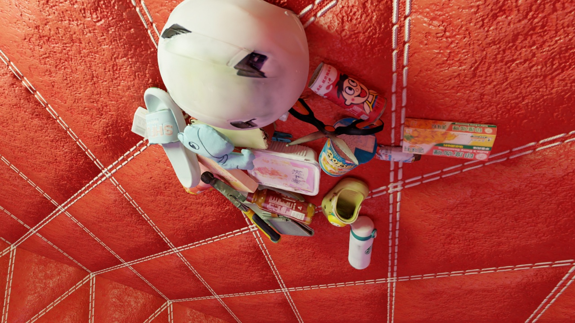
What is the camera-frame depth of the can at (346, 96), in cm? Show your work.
Edges: (313, 73), (382, 114)
Physical span across the view ≈ 14.1 cm
Span in the image = √((382 - 313)² + (114 - 73)²) = 80 px
Focal length ≈ 410 px
Distance = focal length × physical span / span in the image = 410 × 14.1 / 80 = 72.3 cm
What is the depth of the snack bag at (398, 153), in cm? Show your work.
Edges: (376, 152), (421, 156)
Physical span across the view ≈ 9.2 cm
Span in the image = √((421 - 376)² + (156 - 152)²) = 45 px
Distance = focal length × physical span / span in the image = 410 × 9.2 / 45 = 83.8 cm
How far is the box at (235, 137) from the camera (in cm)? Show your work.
Edges: (191, 123), (273, 129)
Physical span across the view ≈ 17.6 cm
Span in the image = √((273 - 191)² + (129 - 123)²) = 82 px
Distance = focal length × physical span / span in the image = 410 × 17.6 / 82 = 88.0 cm
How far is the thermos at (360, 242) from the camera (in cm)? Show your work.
Edges: (364, 215), (359, 269)
Physical span across the view ≈ 15.1 cm
Span in the image = √((364 - 359)² + (269 - 215)²) = 54 px
Distance = focal length × physical span / span in the image = 410 × 15.1 / 54 = 114.6 cm
